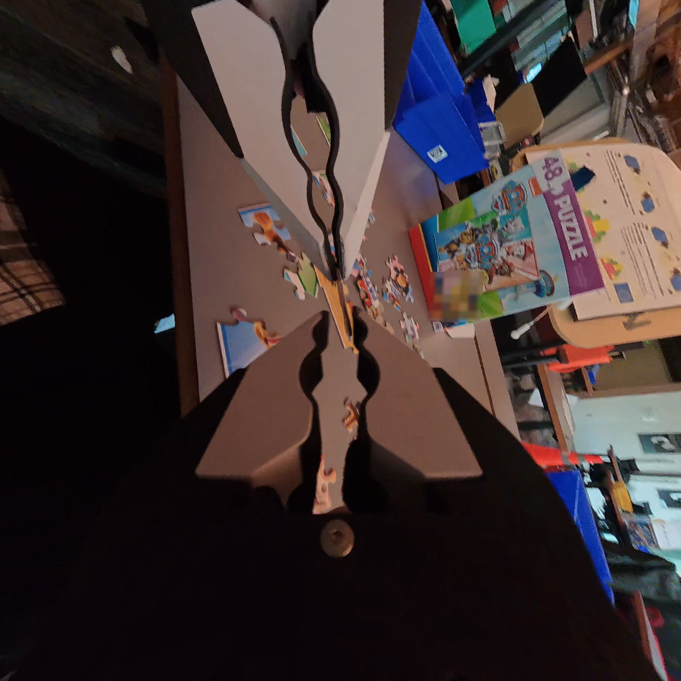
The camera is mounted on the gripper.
Operator: Of point <659, 35> and point <571, 551>, which has the smaller depth?
Robot: Between point <659, 35> and point <571, 551>, the one more in the foreground is point <571, 551>.
Operator: Of point <270, 162> and point <33, 201>, which has the smaller depth?
Robot: Between point <270, 162> and point <33, 201>, the one more in the foreground is point <270, 162>.
Operator: Of point <515, 638> and point <214, 195>, which has the smaller depth?
Robot: Between point <515, 638> and point <214, 195>, the one more in the foreground is point <515, 638>.
Operator: What's the distance to point <234, 235> from the camera position? I need it in cm.
Robot: Along the camera's viewing axis, point <234, 235> is 22.1 cm out.
